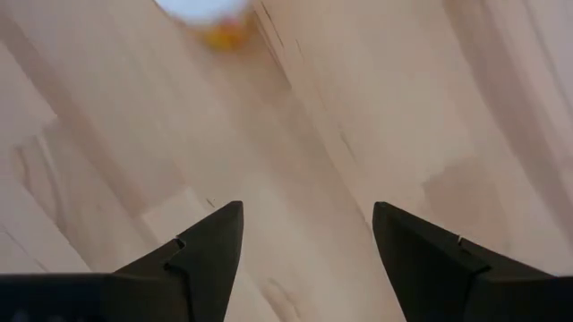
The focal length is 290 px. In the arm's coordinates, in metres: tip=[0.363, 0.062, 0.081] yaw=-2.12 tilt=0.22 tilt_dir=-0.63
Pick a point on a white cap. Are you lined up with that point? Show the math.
White cap: pixel (192, 16)
Where the gripper would land: (299, 173)
Gap right in the picture: about -0.049 m
Gap up in the picture: about 0.076 m
Picture right, in the arm's axes = (cos(yaw), sin(yaw)) = (cos(-2.12), sin(-2.12)) = (-0.522, -0.853)
Picture up, in the arm's axes = (-sin(yaw), cos(yaw)) = (0.853, -0.522)
Move = gap right * picture right + gap up * picture up = -0.049 * (-0.522, -0.853) + 0.076 * (0.853, -0.522) = (0.090, 0.002) m
Target = tip + move = (0.363, 0.062) + (0.090, 0.002) = (0.453, 0.064) m
Distance to move = sqrt(0.090^2 + 0.002^2) = 0.090 m
Lined up (within 0.02 m)? 0.090 >= 0.02, so no
